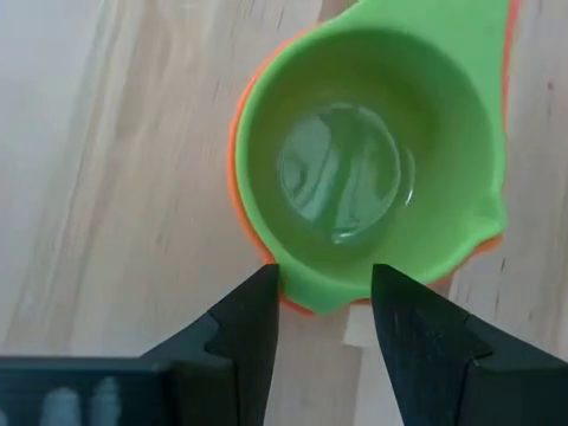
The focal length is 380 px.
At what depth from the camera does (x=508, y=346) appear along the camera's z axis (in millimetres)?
61

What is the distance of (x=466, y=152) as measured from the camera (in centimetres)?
12.1

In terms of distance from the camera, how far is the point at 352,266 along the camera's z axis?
0.129m

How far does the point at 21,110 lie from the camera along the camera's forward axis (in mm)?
154

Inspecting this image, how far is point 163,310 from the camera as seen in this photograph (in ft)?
0.515

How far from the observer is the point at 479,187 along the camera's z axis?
11.6 cm

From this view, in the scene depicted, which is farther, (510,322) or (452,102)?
(510,322)

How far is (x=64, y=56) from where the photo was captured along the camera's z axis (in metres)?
0.157

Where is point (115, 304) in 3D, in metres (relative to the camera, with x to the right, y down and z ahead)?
(-0.068, 0.037, 0.155)

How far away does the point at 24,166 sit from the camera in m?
0.153

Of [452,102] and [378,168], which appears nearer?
[452,102]

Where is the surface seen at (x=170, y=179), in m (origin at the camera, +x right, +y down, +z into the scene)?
(-0.047, -0.014, 0.160)

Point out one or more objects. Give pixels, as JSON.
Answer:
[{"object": "orange plastic measuring cup", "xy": [233, 176]}]

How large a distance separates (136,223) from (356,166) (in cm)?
9.2

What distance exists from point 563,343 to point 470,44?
0.154m

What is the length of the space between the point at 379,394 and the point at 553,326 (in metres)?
0.092

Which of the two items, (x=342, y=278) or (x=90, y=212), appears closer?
(x=342, y=278)

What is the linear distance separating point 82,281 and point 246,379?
0.379ft
